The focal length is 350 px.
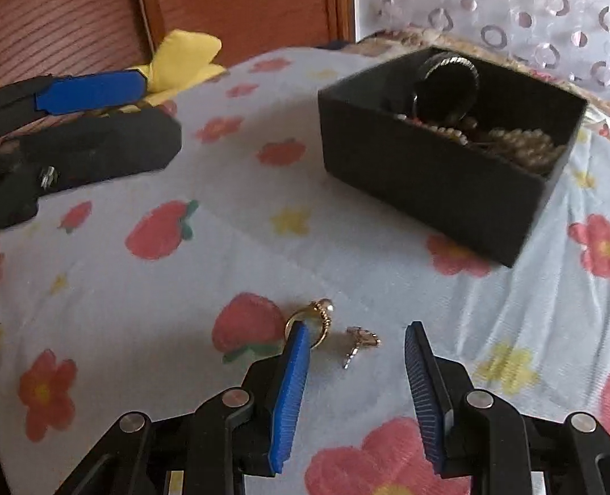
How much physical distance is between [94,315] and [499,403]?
197 millimetres

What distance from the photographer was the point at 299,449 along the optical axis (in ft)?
0.38

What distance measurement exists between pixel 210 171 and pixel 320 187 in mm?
86

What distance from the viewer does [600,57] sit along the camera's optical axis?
110.9 centimetres

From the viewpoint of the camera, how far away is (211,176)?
0.24m

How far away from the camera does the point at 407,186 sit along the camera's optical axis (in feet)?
0.56

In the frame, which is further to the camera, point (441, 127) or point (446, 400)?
point (441, 127)

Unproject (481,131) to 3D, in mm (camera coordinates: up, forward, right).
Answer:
(78, 200, 114)

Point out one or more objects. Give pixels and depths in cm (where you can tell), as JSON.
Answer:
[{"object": "small gold earring", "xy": [359, 343], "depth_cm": 14.1}, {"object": "open black rectangular box", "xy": [450, 159], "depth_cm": 14.0}, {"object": "dark bangle", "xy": [445, 82]}, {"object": "gold ring", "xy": [315, 318]}]

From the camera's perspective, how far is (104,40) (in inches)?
23.91

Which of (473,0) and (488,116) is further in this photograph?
(473,0)

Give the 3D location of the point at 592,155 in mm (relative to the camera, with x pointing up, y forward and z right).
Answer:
(76, 203, 227)

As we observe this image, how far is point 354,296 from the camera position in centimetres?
15.8

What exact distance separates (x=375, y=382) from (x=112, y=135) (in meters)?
0.12

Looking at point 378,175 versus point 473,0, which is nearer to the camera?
point 378,175

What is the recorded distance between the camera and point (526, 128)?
0.20 m

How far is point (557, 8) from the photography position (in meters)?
1.11

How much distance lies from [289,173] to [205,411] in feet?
0.57
